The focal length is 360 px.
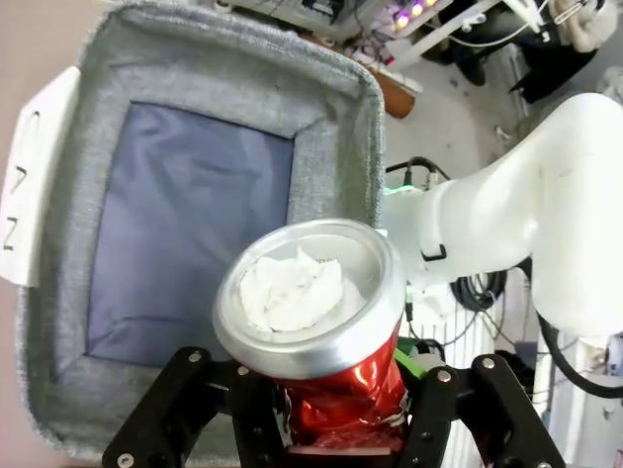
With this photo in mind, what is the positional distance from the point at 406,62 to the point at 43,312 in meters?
1.728

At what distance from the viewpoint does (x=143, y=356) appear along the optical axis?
245 millimetres

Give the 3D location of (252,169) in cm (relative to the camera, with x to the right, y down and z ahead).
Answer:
(-5.3, -5.7, 31.4)

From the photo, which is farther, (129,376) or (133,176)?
(133,176)

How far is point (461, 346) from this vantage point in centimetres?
60.9

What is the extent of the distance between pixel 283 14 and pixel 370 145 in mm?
1304

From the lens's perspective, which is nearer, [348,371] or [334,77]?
[348,371]

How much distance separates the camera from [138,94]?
263 millimetres

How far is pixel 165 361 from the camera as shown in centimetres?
25.2

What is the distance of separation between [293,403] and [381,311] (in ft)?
0.132

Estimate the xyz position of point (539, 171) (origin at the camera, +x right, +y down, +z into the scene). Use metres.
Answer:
(0.203, -0.056, 0.272)

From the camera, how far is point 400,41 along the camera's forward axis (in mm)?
1557

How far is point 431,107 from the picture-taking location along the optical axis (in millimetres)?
1721

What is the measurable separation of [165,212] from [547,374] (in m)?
0.748

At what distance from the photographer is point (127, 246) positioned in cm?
25.4

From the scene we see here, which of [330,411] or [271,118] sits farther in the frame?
[271,118]

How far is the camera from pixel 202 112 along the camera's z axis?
0.292 m

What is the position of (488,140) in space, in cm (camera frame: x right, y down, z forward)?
(106.2, -56.4, 193.5)

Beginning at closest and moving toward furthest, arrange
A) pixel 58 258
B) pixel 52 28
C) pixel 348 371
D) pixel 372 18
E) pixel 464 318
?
pixel 348 371 < pixel 58 258 < pixel 52 28 < pixel 464 318 < pixel 372 18

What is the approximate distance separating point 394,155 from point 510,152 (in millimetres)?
1253

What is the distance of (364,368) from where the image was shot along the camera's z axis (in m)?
0.082

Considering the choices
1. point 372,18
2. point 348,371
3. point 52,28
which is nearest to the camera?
point 348,371

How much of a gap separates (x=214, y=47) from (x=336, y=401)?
0.819ft
